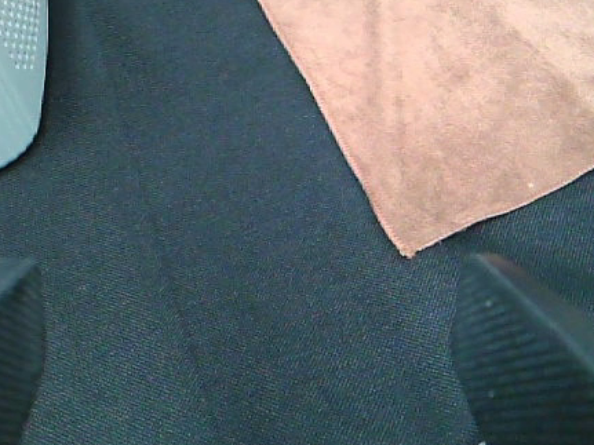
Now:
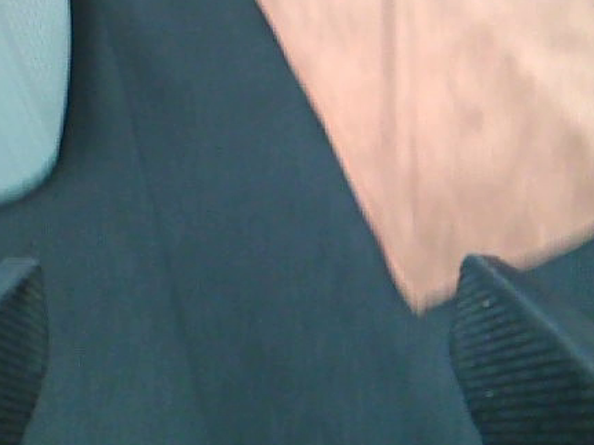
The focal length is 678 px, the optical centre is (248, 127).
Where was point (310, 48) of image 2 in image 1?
[293, 14]
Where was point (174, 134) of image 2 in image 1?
[158, 104]
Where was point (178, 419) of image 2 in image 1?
[172, 384]
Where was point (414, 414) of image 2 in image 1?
[409, 367]
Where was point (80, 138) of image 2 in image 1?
[63, 112]
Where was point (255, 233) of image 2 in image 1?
[244, 198]
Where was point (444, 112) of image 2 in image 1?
[430, 71]
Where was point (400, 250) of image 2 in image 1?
[390, 208]
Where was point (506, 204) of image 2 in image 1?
[495, 159]
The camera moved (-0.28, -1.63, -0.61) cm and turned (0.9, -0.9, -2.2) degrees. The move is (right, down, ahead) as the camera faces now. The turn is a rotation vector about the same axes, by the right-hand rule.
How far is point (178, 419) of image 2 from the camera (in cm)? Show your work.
Same point in image 1: (172, 384)
Lens distortion: small
With the camera's turn undone = (172, 384) rotated by (-0.9, 0.9, 2.2) degrees = (172, 393)
Shift in y = 393 - 419 = -26 px
Pixels from centre = 393 - 127 = 266 px
Depth = (focal length · move down - pixels from centre · move ahead) / shift = (678 · (-1.63) - 266 · (-0.61)) / (-26) = (-1105.14 - (-162.26)) / (-26) = -942.88 / (-26) = 36.3 cm
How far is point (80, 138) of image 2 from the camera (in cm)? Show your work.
Same point in image 1: (63, 112)
Lens distortion: small
With the camera's turn undone = (63, 112) rotated by (-0.9, 0.9, 2.2) degrees = (75, 116)
Shift in y = 116 - 138 = -22 px
Pixels from centre = 116 - 127 = -11 px
Depth = (focal length · move down - pixels from centre · move ahead) / shift = (678 · (-1.63) - (-11) · (-0.61)) / (-22) = (-1105.14 - 6.71) / (-22) = -1111.85 / (-22) = 50.5 cm
